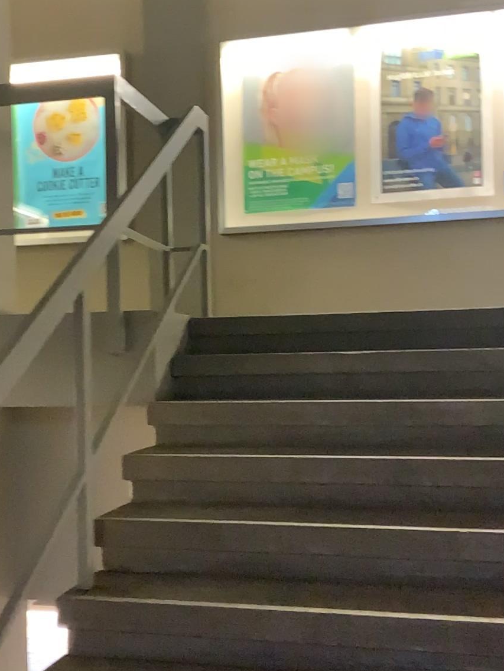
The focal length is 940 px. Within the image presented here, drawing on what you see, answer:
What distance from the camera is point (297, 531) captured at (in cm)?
276

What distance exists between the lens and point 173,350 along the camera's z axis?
148 inches

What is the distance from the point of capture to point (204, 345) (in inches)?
149

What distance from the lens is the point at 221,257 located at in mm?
4371

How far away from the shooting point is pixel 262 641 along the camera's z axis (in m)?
2.43

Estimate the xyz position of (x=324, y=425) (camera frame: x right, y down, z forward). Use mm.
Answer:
(247, 310, 3287)

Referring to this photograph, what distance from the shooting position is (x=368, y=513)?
2840 mm

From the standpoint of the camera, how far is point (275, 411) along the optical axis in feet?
11.0

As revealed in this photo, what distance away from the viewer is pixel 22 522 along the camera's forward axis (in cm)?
383

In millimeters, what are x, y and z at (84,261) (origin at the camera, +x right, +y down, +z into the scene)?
(-495, -219, 2768)

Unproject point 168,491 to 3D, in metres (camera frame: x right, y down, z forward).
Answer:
(-0.27, 0.51, 3.06)

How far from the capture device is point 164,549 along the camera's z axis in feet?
9.11
